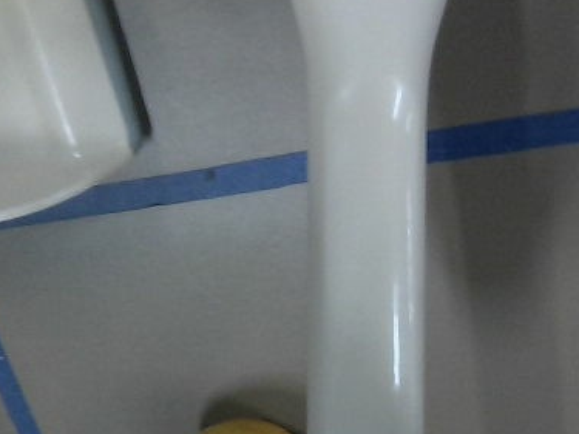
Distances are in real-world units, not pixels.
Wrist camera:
How much is the distance from pixel column 318, row 39 to pixel column 237, row 220? Answer in a sentence.
The distance is about 10.2 centimetres.
Depth to pixel column 170, row 113, please. Tell me briefly.
About 21.8 centimetres from the camera.
Estimate depth: pixel column 431, row 275. Tell me briefly.
Somewhere near 22.5 centimetres.
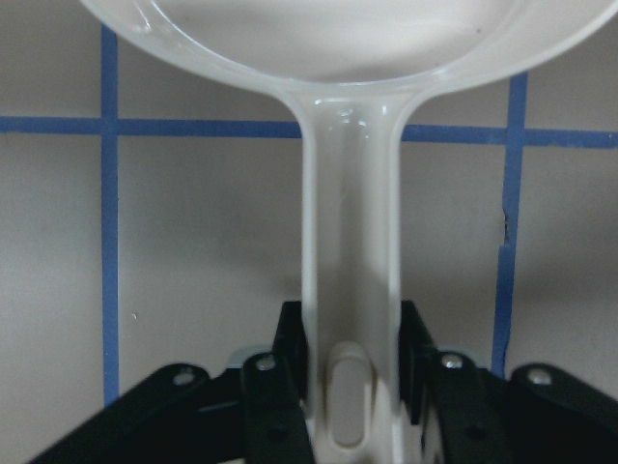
How much is the distance from pixel column 292, row 35 to pixel column 603, row 417? Answer in a sentence.
The distance is about 16.9 centimetres.
Depth to pixel column 69, row 251, please. Tell me briefly.
About 27.3 centimetres from the camera.
Estimate depth: pixel column 603, row 417. Tell me briefly.
Somewhere near 9.0 centimetres.
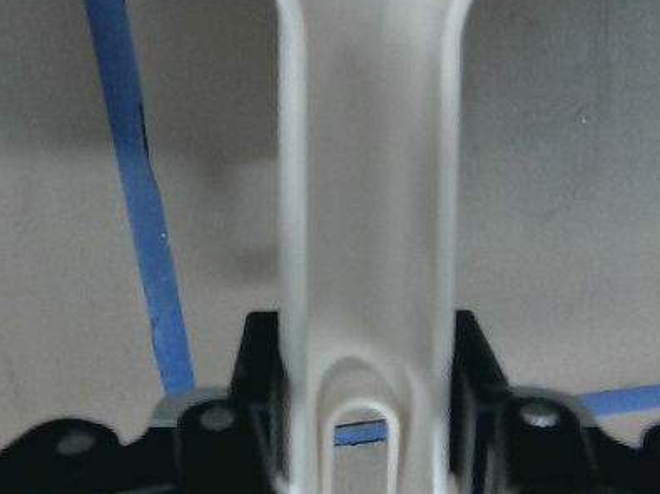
How much is the distance from pixel column 426, row 297 to pixel column 5, row 269? Answer in a sentence.
The distance is about 13.5 centimetres.
Depth to pixel column 426, row 297, please. Tell me briefly.
About 14.5 centimetres from the camera.
Estimate depth: pixel column 647, row 15. Tell me briefly.
Somewhere near 21.2 centimetres.
